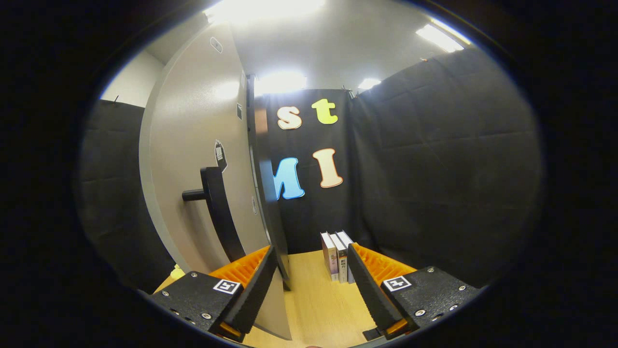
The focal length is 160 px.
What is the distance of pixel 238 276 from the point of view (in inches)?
3.24

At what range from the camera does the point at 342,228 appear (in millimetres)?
931
